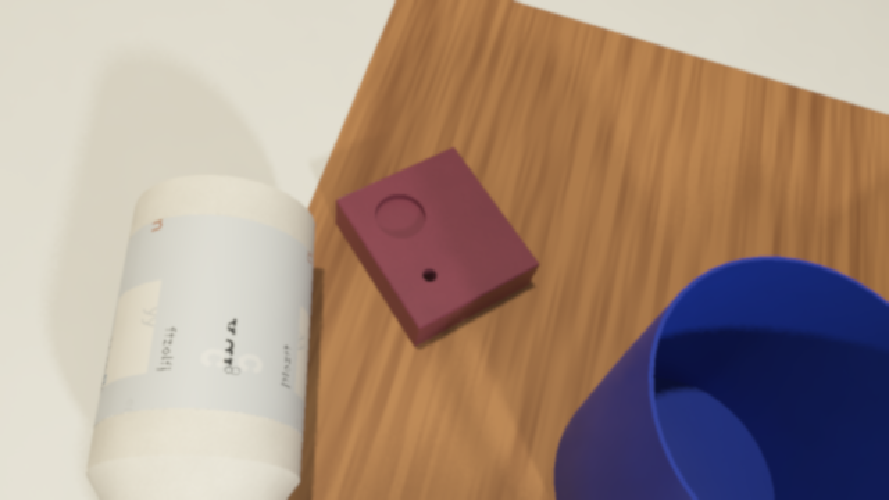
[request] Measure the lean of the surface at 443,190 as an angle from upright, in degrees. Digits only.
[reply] 90
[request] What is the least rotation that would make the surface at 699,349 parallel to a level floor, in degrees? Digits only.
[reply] 88
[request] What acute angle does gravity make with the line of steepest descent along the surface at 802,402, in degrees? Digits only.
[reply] 1
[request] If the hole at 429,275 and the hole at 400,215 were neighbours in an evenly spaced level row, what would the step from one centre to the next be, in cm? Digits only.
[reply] 3
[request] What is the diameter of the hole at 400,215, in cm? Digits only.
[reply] 2
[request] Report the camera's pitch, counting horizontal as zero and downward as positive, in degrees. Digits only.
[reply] 61
